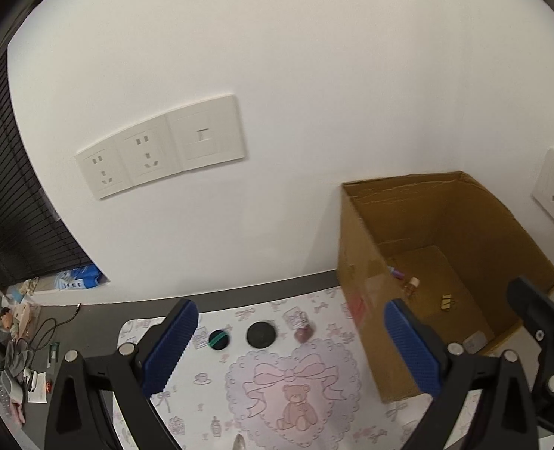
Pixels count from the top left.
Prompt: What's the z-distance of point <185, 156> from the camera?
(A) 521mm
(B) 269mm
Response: (B) 269mm

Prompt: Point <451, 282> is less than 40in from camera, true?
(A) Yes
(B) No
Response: (A) Yes

